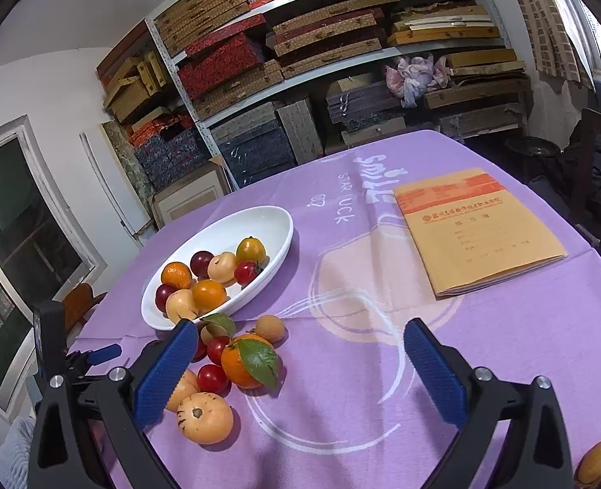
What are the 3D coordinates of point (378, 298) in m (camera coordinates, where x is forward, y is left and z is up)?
(0.211, -0.069, -0.048)

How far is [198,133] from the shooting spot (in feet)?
4.430

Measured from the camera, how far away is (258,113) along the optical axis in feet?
4.049

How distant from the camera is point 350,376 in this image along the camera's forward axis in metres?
0.164

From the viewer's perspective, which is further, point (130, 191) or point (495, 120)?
point (130, 191)

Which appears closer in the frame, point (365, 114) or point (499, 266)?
point (499, 266)

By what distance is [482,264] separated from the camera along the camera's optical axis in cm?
17.8

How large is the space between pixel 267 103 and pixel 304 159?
0.383 meters

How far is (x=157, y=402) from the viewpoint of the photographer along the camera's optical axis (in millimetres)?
65

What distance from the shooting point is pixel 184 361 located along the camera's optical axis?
0.295ft

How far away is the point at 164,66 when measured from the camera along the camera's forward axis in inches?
43.26

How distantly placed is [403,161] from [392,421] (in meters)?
0.445

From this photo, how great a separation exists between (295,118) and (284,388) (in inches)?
52.11

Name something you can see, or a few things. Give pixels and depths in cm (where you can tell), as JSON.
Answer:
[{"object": "orange notebook", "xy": [478, 231], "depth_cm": 21.2}, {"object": "small yellow fruit", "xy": [596, 460]}]

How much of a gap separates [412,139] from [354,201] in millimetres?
311

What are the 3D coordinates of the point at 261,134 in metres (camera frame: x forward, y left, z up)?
(1.291, 0.214, 0.611)

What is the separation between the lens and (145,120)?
1355 millimetres

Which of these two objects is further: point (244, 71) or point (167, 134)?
point (167, 134)
